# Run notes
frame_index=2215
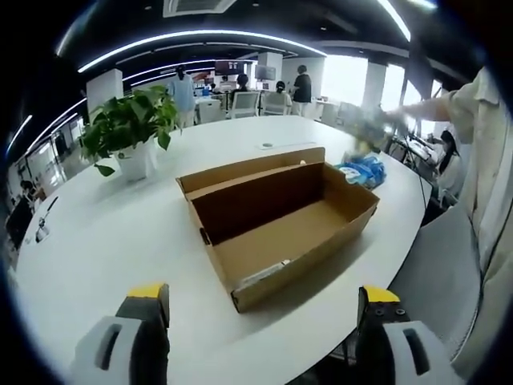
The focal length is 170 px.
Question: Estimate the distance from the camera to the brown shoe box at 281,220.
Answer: About 33.3 centimeters.

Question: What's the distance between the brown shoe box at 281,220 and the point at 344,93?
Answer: About 516.5 centimeters.

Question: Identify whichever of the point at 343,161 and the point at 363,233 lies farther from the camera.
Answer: The point at 343,161.

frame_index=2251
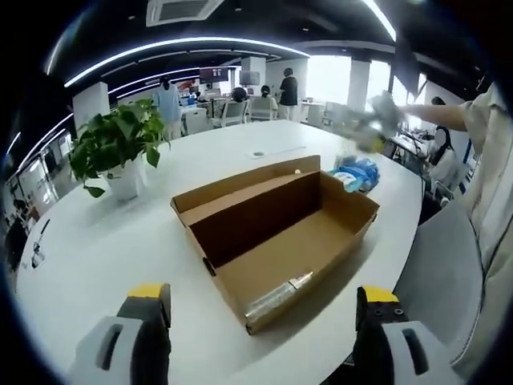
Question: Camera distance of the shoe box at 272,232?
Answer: About 32.8 centimeters.

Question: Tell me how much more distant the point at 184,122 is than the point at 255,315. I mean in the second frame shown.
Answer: About 230.5 centimeters.

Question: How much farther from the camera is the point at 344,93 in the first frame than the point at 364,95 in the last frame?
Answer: 52.7 centimeters.

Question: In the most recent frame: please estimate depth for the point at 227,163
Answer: About 57.7 centimeters.

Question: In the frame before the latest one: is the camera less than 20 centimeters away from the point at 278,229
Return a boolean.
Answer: False

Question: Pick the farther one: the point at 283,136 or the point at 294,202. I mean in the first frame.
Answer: The point at 283,136.

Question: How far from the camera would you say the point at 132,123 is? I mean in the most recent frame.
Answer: About 27.9 centimeters.

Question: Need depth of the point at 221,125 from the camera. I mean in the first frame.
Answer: About 87.6 centimeters.

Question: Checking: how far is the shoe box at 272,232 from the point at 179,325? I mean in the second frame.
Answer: About 23.7 centimeters.

